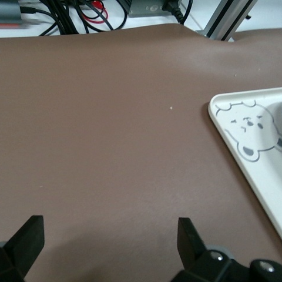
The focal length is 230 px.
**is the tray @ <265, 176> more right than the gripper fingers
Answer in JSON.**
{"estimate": true}

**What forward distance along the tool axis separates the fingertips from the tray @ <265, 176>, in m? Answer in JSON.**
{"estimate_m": 0.144}

